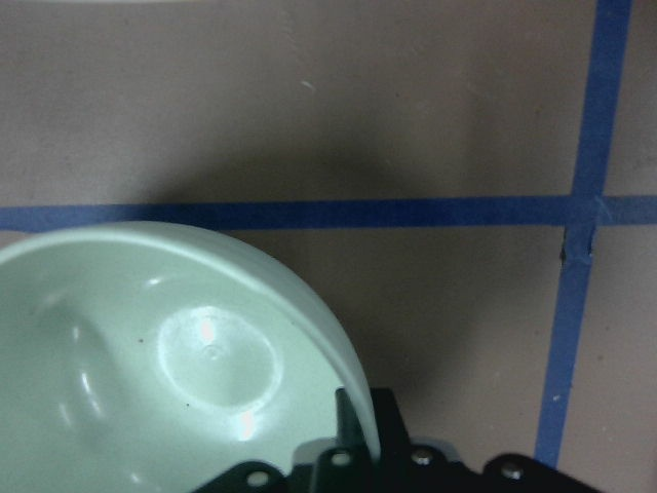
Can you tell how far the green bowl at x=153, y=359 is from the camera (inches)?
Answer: 6.9 inches.
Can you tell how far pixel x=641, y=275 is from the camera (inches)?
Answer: 6.4 inches.
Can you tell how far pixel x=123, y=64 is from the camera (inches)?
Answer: 5.9 inches.
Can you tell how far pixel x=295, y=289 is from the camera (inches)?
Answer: 5.5 inches.
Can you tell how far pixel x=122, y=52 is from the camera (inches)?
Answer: 5.9 inches.
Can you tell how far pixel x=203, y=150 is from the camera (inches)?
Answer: 6.2 inches.
